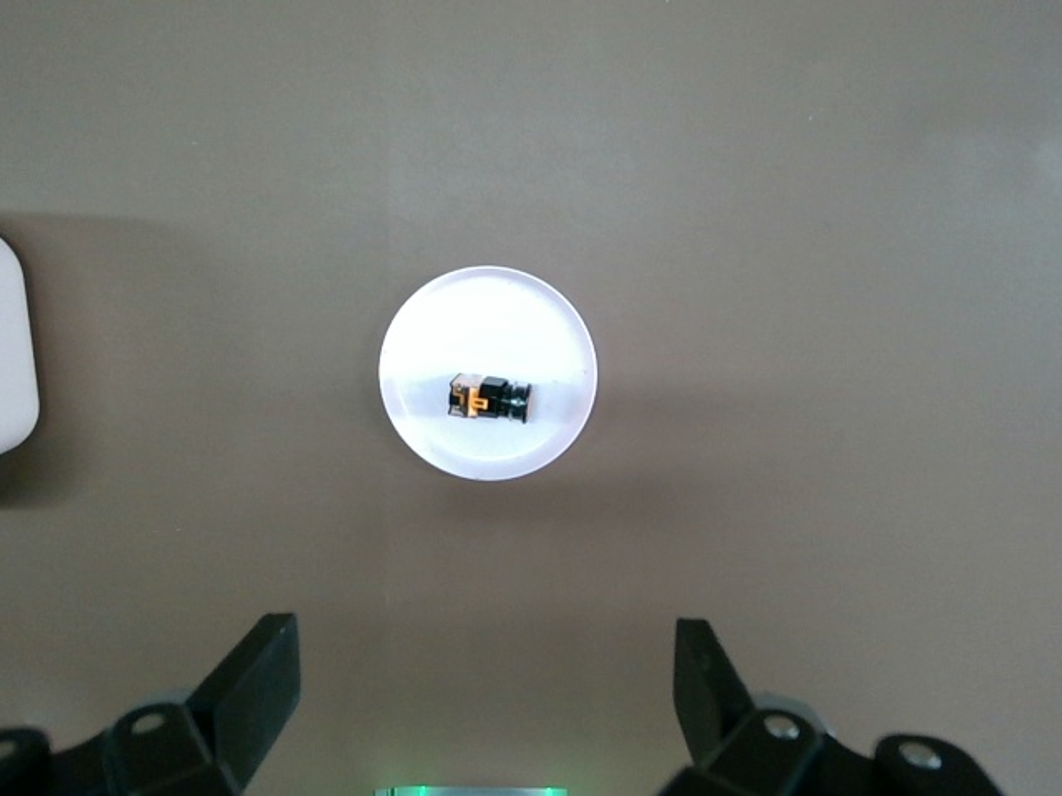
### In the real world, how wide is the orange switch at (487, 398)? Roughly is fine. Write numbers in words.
Three centimetres

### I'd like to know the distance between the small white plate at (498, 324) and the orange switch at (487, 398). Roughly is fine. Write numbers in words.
Seven centimetres

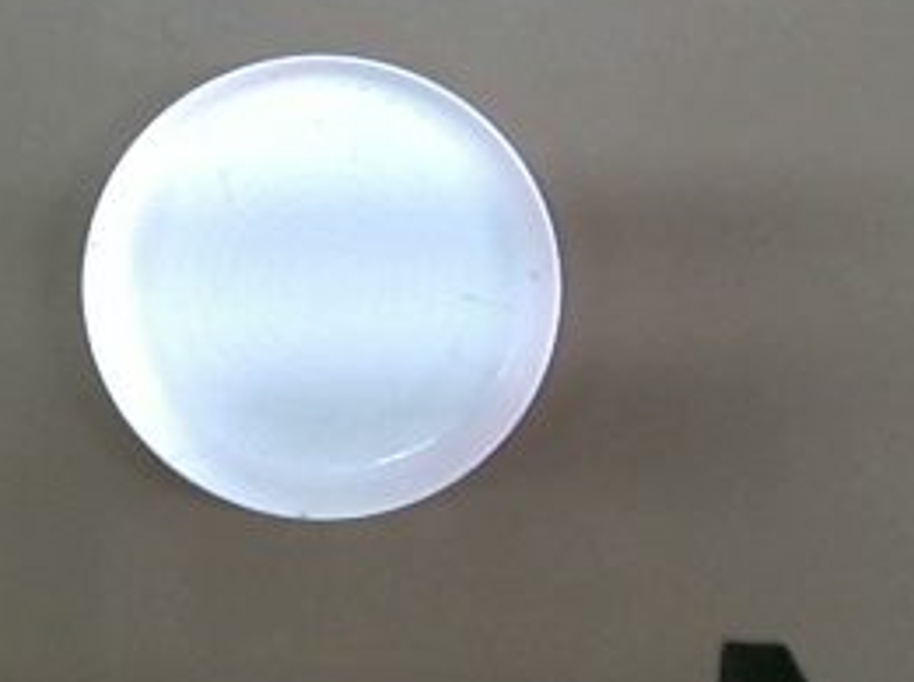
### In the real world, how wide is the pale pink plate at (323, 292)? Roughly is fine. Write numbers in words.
Nineteen centimetres

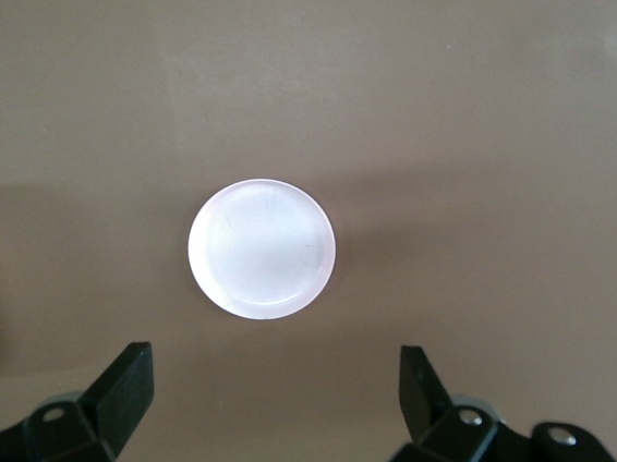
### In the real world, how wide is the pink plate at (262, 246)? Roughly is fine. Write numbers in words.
Nineteen centimetres

